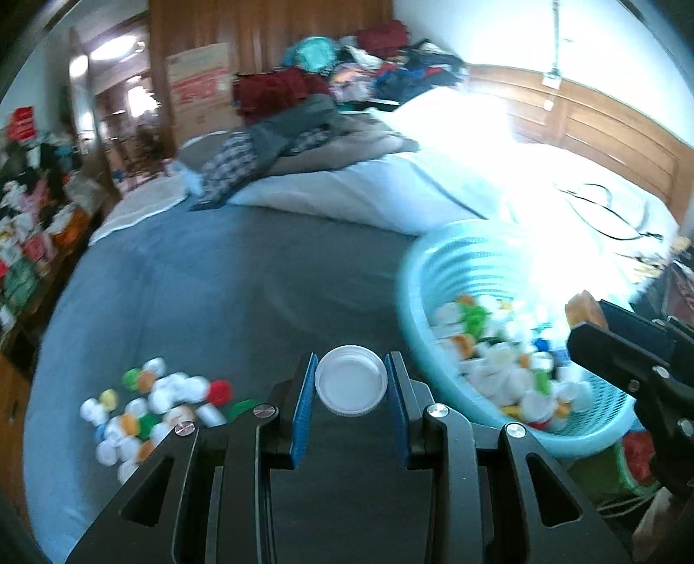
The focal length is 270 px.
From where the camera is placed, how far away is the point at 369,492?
192 millimetres

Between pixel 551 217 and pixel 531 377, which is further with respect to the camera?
pixel 551 217

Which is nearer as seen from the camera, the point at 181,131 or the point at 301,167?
the point at 301,167

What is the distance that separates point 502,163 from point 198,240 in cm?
80.1

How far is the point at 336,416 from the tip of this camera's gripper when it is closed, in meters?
0.156

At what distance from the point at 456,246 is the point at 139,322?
52.0cm

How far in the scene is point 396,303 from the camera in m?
0.383

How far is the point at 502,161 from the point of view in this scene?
588 mm

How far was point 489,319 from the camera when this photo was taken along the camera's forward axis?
12.83 inches

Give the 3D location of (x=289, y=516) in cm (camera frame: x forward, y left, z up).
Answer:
(17.2, 5.2, -20.0)

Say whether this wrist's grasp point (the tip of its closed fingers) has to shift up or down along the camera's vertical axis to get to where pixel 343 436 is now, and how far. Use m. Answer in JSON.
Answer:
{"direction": "down", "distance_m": 0.108}

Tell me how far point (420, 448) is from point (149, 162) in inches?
179.84

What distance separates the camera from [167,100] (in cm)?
100.1

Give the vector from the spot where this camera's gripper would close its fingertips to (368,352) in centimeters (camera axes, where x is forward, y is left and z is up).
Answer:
(-2.1, -0.9, 1.0)

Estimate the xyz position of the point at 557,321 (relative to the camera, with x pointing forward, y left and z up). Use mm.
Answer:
(320, -328, -45)

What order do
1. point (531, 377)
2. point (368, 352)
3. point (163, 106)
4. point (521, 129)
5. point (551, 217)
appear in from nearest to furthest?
point (368, 352) < point (531, 377) < point (551, 217) < point (521, 129) < point (163, 106)

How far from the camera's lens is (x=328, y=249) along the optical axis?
19.24 inches

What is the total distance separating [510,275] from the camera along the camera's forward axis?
14.75 inches

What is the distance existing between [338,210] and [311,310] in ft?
0.939

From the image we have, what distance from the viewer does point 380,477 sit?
0.667 feet

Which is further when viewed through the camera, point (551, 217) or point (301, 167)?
point (301, 167)

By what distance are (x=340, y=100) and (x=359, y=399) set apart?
1.839 metres

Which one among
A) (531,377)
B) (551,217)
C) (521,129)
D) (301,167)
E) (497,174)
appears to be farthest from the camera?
(521,129)

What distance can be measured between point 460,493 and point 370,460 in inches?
8.28

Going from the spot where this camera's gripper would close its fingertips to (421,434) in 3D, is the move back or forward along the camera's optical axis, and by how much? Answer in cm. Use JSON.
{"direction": "back", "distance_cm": 6.2}

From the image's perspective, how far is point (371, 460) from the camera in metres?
0.218

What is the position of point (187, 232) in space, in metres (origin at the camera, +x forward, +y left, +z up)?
(0.565, 0.399, 0.150)
